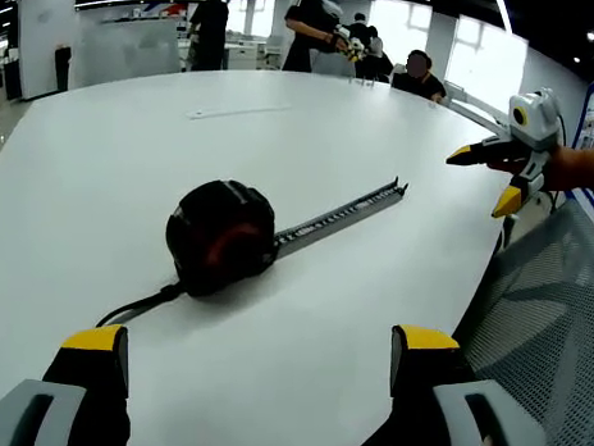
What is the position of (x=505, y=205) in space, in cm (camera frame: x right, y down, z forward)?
(29.0, -1.8, 29.3)

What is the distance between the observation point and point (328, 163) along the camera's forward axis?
0.450 metres

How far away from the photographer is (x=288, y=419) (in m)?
0.147

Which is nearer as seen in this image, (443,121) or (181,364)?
(181,364)

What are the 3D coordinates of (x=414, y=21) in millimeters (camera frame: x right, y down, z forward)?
(2584, -4106, 4099)

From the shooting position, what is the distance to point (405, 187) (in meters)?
0.401

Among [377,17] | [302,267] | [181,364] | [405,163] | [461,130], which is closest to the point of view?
[181,364]

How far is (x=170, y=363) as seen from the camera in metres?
0.159

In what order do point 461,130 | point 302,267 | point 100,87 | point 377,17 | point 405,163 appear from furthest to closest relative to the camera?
1. point 377,17
2. point 461,130
3. point 100,87
4. point 405,163
5. point 302,267

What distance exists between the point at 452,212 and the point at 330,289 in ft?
0.961

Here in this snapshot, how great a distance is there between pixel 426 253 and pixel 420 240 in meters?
0.023

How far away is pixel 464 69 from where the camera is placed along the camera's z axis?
3.957 meters

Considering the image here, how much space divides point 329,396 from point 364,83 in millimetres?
1616

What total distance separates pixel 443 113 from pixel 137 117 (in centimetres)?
152.9

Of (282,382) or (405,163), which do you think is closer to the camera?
(282,382)

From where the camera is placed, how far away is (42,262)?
178 mm

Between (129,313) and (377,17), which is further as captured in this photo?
(377,17)

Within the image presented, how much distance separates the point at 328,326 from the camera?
213mm

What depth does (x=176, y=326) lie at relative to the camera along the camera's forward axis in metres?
0.183

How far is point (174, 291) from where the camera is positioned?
0.201 metres

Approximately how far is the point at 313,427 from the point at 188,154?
0.394 meters

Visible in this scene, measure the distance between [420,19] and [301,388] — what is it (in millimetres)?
6286

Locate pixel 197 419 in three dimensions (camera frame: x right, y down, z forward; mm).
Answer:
(-60, 129, 133)
